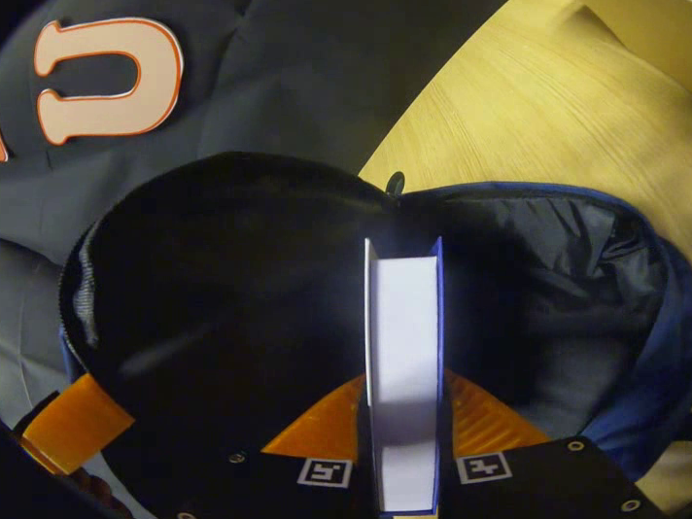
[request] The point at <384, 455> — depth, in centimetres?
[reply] 12.3
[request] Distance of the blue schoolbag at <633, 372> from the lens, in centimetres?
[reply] 11.1
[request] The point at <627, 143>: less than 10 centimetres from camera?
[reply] no
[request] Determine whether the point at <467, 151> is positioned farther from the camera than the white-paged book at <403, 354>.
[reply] yes
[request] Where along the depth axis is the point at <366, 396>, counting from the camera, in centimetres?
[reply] 12.7
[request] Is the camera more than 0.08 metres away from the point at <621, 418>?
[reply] yes
